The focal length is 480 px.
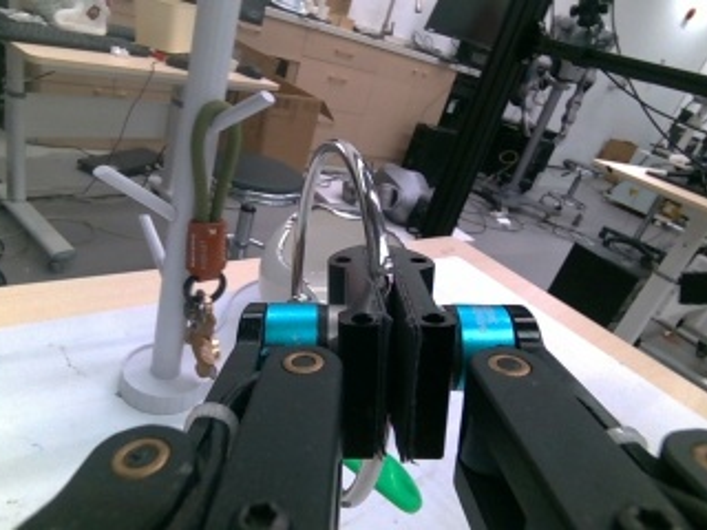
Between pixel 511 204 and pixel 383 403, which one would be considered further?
pixel 511 204

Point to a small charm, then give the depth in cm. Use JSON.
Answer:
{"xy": [204, 250], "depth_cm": 26.9}

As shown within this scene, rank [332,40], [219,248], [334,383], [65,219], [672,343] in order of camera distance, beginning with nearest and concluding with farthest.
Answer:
[334,383]
[219,248]
[65,219]
[672,343]
[332,40]

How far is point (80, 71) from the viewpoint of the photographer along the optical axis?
1155 millimetres

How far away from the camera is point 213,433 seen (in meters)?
0.061

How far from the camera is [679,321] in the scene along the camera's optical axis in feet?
7.627

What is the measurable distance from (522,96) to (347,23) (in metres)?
1.371

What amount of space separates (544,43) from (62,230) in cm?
162.2

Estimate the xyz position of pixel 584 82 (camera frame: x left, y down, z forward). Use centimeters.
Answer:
(-155.7, -123.3, 330.6)

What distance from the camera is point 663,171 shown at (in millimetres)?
2181

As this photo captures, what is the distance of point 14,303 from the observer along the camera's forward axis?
0.379 m

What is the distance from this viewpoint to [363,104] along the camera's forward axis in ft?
10.297

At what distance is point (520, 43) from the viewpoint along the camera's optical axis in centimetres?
130.7

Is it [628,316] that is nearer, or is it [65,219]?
[65,219]

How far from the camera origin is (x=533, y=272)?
8.743 feet

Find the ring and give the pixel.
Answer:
[347,155]

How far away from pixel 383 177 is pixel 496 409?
2560 millimetres

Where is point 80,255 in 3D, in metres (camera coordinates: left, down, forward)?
(0.898, -0.032, 1.528)

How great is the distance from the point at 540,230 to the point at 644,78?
2.425 m
